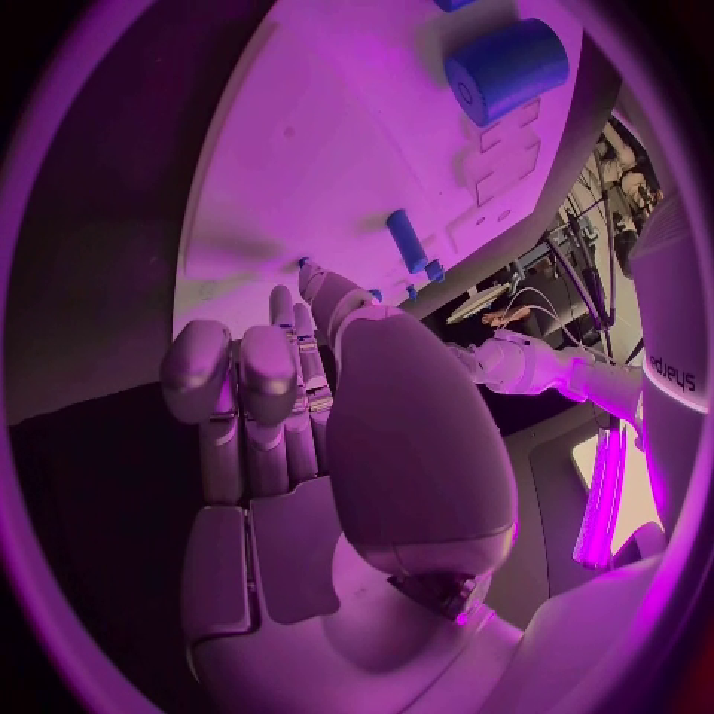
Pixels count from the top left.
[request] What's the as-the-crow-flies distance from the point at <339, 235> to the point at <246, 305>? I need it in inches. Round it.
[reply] 4 in
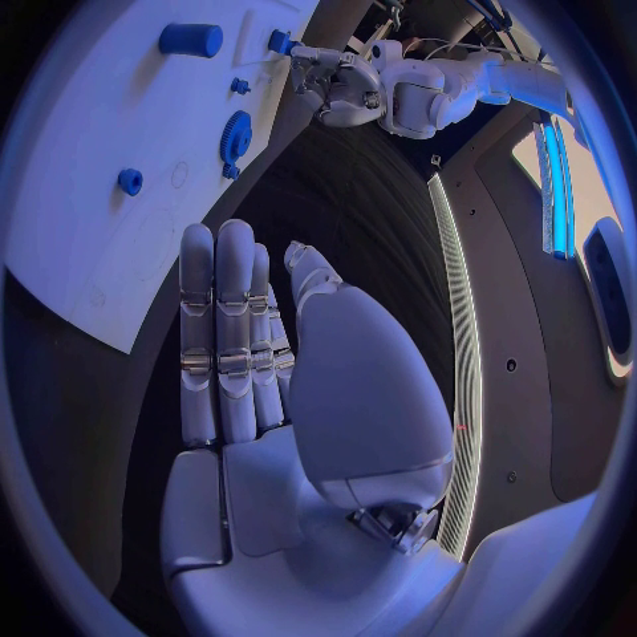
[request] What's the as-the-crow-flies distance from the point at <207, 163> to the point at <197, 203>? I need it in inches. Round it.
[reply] 2 in
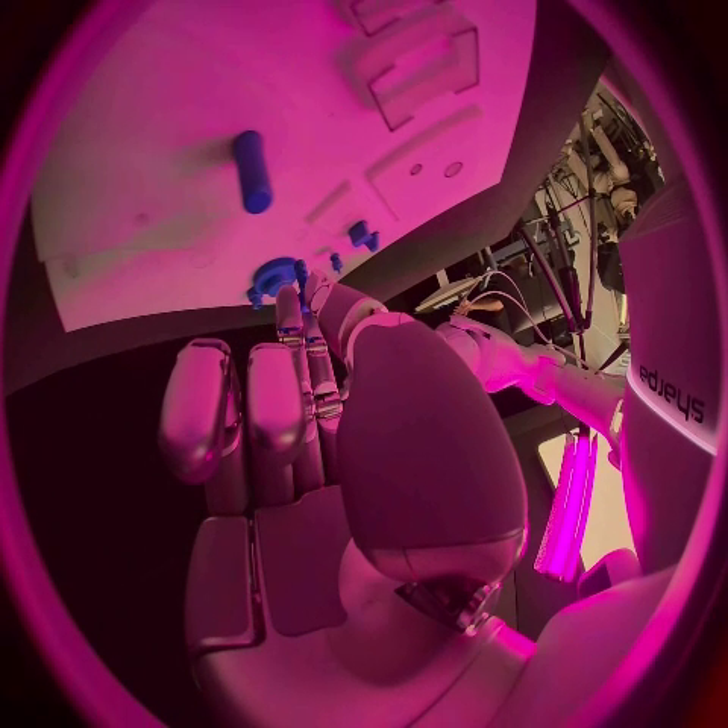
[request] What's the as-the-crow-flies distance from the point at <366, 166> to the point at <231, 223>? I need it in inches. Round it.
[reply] 5 in
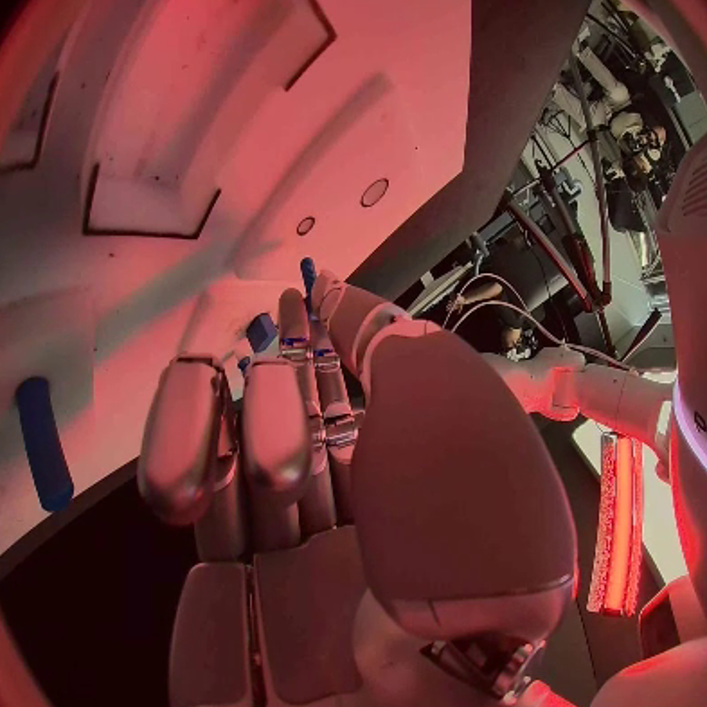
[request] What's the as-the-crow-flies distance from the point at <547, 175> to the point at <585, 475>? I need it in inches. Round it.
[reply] 85 in
